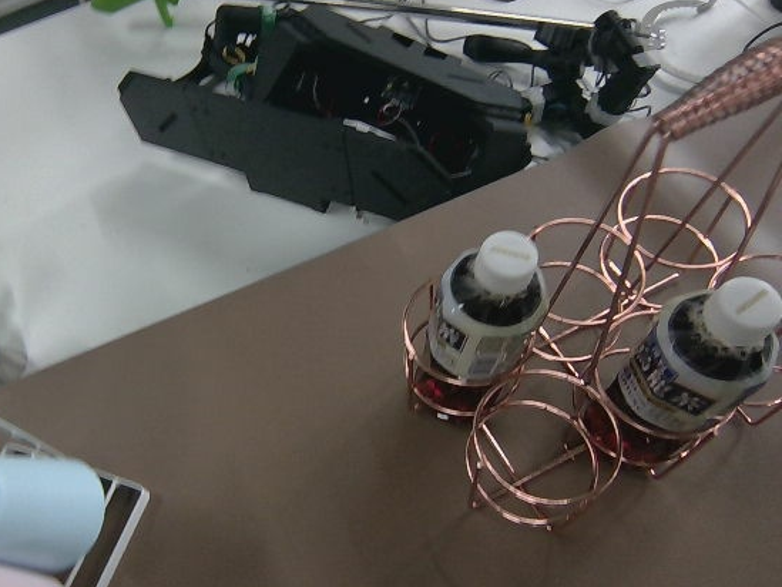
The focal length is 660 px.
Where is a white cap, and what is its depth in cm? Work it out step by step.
Location: (504, 265)
Edges: (491, 292), (520, 233)
Size in pixels = sqrt((520 - 491)^2 + (292 - 233)^2) = 66 px
True size ≈ 3.7 cm
Depth = focal length * true size / size in pixels = 660 * 3.7 / 66 = 37.0 cm
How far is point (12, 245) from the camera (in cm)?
75.9
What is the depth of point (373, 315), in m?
0.60
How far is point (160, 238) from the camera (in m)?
0.73
